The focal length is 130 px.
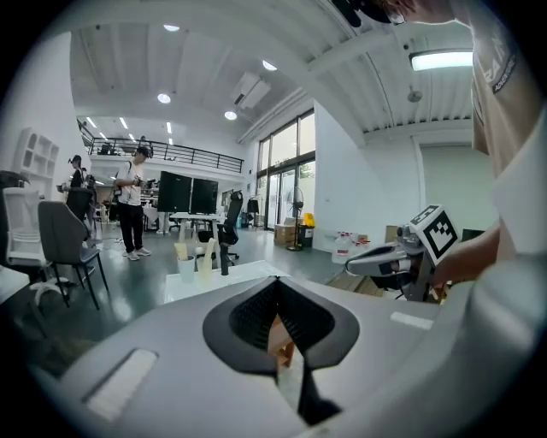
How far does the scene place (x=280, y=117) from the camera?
13.708 feet

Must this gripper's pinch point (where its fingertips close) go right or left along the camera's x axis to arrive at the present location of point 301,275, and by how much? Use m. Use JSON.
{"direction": "right", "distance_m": 0.338}

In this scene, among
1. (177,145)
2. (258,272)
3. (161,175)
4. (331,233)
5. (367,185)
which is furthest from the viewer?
(177,145)

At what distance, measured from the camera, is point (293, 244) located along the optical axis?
3.25m

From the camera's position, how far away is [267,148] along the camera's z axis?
5.54 metres

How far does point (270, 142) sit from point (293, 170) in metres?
2.19

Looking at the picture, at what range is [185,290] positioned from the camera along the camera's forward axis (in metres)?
0.43

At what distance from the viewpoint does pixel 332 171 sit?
9.272ft

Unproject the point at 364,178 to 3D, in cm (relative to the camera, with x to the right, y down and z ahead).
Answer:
(181.0, -77.0, 228.3)

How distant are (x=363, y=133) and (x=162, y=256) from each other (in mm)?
4524

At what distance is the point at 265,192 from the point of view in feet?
17.76

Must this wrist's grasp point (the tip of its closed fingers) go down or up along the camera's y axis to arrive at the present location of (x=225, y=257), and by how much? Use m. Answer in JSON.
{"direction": "down", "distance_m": 0.161}

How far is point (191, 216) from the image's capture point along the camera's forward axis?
47.93 inches

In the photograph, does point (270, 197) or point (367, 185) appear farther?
point (270, 197)

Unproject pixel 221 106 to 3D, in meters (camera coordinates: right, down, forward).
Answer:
(-2.378, -4.814, 4.406)

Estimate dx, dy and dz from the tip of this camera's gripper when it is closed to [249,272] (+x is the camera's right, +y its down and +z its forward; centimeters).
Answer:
(-16.1, 27.0, 58.3)

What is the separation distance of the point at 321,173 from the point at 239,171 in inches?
190.84

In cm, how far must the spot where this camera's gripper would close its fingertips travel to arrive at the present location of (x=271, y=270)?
68.4

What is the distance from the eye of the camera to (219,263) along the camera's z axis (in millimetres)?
1377

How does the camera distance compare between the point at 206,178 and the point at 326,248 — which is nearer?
the point at 326,248

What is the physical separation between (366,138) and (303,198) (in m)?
2.35

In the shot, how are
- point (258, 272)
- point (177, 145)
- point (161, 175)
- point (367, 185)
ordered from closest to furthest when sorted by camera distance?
point (258, 272) < point (161, 175) < point (367, 185) < point (177, 145)

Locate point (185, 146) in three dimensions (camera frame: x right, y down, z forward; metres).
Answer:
(-4.120, -3.144, 4.722)

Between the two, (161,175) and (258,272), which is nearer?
(258,272)

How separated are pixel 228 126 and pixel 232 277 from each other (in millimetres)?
7438

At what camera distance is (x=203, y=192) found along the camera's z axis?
1.54 meters

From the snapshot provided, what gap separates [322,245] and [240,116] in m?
6.52
